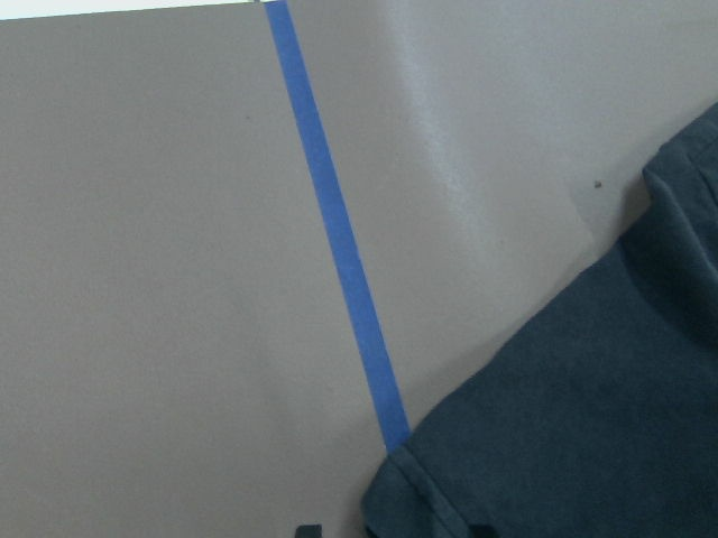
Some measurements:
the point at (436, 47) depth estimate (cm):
24.5
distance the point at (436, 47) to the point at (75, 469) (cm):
22.4
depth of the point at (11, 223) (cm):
18.5
